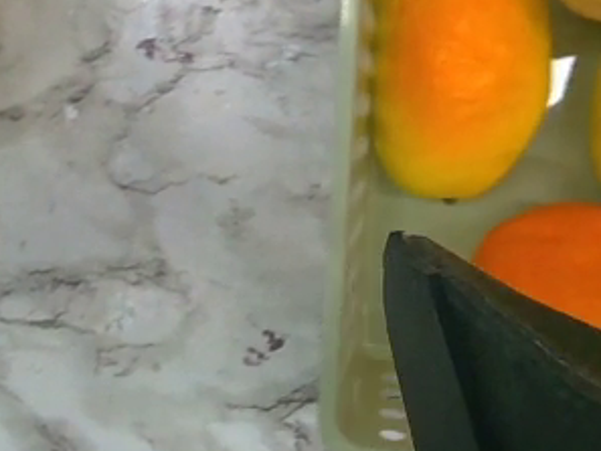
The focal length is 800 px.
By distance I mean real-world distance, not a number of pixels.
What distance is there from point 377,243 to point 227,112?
82 millimetres

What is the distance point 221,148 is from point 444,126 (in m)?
0.102

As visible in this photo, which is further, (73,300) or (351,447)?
(73,300)

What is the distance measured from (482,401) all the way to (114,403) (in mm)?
277

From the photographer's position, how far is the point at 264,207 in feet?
1.104

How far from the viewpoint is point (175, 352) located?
1.149 feet

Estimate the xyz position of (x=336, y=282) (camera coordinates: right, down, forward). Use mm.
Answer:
(11, 17, 252)

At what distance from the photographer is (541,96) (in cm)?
27.6

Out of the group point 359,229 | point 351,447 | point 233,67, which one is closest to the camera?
point 351,447

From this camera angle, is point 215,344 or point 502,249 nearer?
point 502,249

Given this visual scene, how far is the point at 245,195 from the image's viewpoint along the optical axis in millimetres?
337

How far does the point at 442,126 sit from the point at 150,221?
0.447 feet

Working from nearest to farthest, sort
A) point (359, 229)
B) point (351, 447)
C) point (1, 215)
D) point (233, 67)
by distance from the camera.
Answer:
point (351, 447), point (359, 229), point (233, 67), point (1, 215)

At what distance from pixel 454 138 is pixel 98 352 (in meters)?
0.185

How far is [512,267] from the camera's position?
0.883ft

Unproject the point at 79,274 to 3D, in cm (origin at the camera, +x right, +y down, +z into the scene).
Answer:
(-9.9, 2.2, 35.0)

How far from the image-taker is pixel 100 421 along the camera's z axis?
0.359m

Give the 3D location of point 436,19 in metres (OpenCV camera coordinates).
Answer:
(0.045, -0.069, 0.267)

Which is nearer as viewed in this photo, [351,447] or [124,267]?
[351,447]

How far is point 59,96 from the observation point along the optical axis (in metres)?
0.340

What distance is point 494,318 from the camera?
0.105m

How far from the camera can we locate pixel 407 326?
0.143m

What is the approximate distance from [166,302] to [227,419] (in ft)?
0.188
